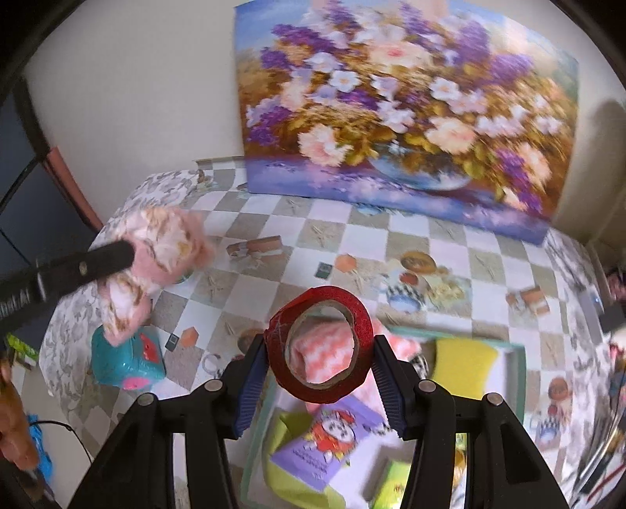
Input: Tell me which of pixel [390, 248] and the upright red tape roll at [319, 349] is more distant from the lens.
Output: That's pixel [390, 248].
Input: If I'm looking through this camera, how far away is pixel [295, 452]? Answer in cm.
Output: Roughly 18.1 cm from the viewpoint.
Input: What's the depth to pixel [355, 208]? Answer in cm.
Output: That's 39.6 cm.
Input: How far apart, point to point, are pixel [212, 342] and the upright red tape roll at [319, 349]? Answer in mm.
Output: 168 mm or so.
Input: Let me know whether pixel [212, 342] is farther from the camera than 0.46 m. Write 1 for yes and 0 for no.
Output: 0
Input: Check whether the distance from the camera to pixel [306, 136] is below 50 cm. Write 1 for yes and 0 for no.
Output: 1
